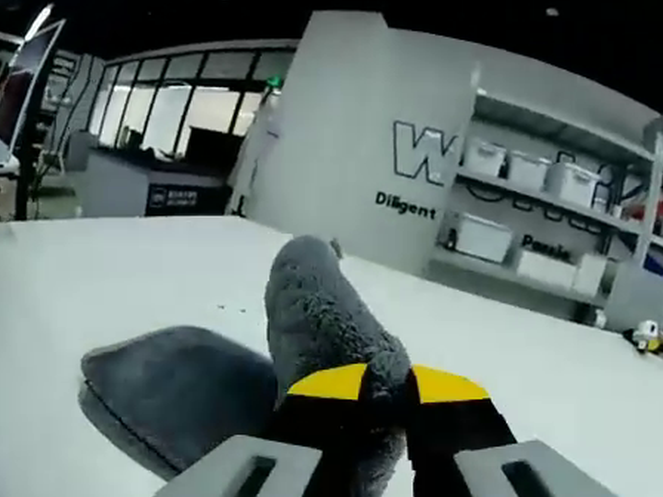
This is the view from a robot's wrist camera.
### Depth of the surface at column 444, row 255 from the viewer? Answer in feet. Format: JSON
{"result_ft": 6}

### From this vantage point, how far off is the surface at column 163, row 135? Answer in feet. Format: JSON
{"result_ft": 14}

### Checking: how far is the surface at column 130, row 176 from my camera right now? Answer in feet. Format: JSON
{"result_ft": 6}

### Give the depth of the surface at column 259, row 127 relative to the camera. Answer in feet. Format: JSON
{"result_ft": 8}

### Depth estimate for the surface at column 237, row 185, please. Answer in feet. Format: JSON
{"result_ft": 8}

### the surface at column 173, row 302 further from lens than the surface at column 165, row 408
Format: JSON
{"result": true}

